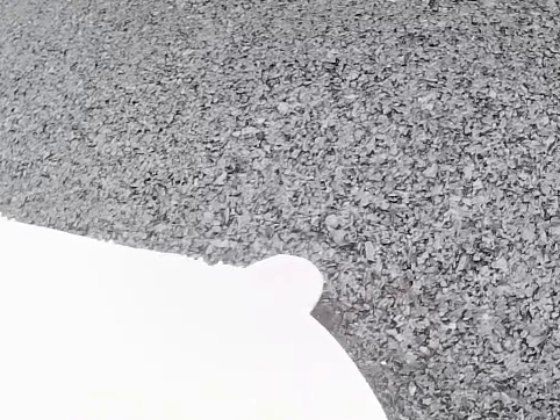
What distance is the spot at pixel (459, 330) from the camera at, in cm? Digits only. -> 10.8
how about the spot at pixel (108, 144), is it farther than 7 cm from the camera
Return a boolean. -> true
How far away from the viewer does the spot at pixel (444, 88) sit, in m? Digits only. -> 0.129
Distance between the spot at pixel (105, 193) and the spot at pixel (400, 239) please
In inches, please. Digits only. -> 2.8
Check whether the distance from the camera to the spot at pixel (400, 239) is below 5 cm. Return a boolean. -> false
